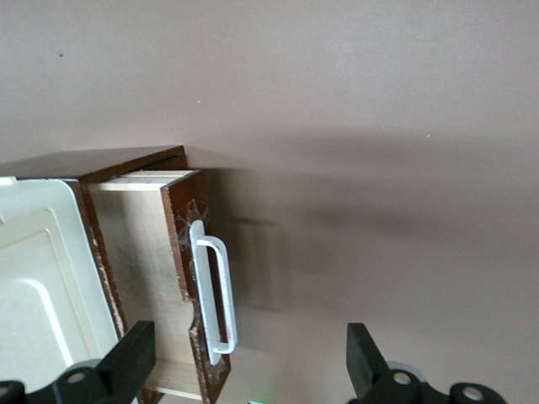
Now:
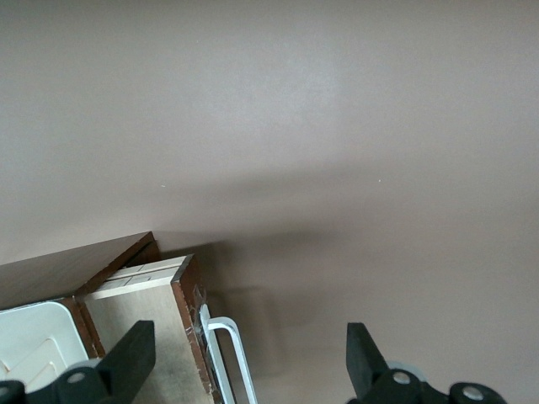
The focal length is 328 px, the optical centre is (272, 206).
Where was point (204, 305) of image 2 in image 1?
[198, 221]
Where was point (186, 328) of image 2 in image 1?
[170, 235]
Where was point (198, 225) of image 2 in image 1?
[225, 148]
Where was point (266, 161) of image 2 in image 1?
[303, 91]
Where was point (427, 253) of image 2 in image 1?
[468, 234]
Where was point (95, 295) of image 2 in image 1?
[102, 185]
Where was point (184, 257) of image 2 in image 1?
[190, 172]
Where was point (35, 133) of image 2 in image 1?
[95, 30]
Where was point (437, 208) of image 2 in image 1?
[496, 183]
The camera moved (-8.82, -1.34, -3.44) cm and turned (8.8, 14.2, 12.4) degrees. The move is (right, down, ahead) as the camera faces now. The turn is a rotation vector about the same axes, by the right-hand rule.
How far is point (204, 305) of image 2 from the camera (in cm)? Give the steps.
Match in image 1: (198, 221)
Lens distortion: small
Without the rotation = (198, 221) rotated by (-8.8, -14.2, -12.4) degrees = (115, 303)
Parallax in x = 115 - 204 = -89 px
Pixels from centre = 115 - 272 = -157 px
Depth = (focal length * move right - pixels from centre * move ahead) / parallax = (328 * (-8.82) - (-157) * (-3.44)) / (-89) = (-2892.96 - 540.08) / (-89) = -3433.04 / (-89) = 38.6 cm
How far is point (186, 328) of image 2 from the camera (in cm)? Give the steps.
Match in image 1: (170, 235)
Lens distortion: small
Without the rotation = (170, 235) rotated by (-8.8, -14.2, -12.4) degrees = (83, 328)
Parallax in x = 83 - 186 = -103 px
Pixels from centre = 83 - 272 = -189 px
Depth = (focal length * move right - pixels from centre * move ahead) / parallax = (328 * (-8.82) - (-189) * (-3.44)) / (-103) = (-2892.96 - 650.16) / (-103) = -3543.12 / (-103) = 34.4 cm
